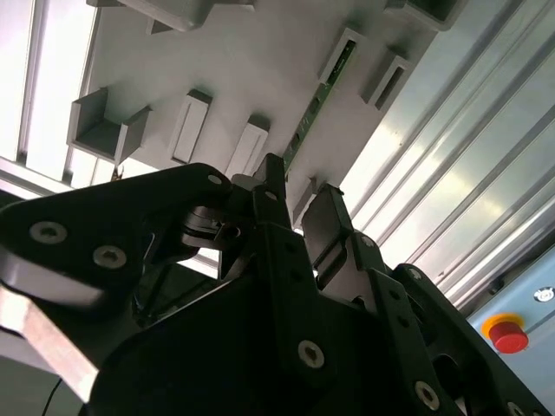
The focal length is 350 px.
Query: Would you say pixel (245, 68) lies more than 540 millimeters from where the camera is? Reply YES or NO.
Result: NO.
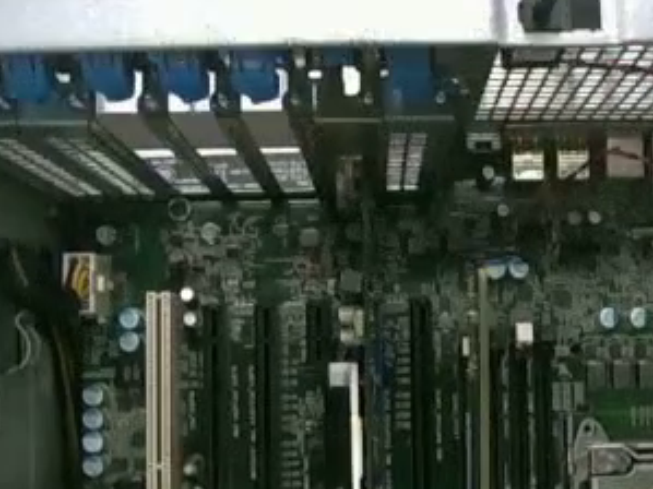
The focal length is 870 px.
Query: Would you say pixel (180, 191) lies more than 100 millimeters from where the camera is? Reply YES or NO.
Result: YES.
